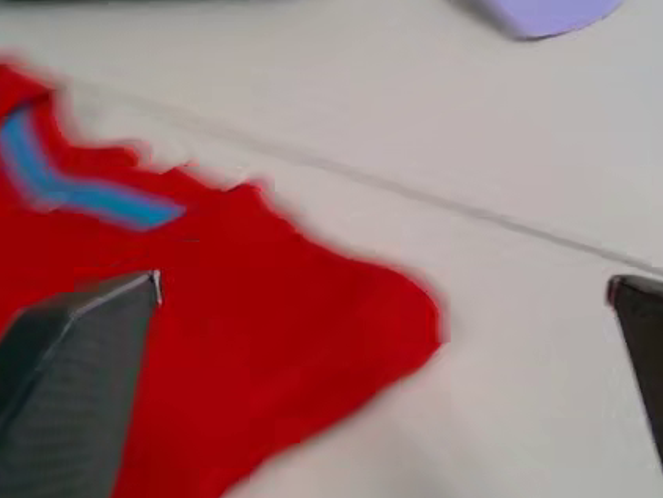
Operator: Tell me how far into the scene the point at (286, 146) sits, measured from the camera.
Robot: Depth: 26.2 cm.
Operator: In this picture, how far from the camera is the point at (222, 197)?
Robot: Roughly 22.2 cm from the viewpoint.
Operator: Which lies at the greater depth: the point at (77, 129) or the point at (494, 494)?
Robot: Farther: the point at (77, 129)
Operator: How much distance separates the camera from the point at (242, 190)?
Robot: Maybe 22.3 cm.
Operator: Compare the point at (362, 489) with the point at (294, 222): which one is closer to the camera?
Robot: The point at (362, 489) is closest.
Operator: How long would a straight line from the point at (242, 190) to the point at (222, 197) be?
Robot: Roughly 0.8 cm in a straight line.
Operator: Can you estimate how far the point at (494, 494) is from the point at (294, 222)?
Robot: Around 11.8 cm.
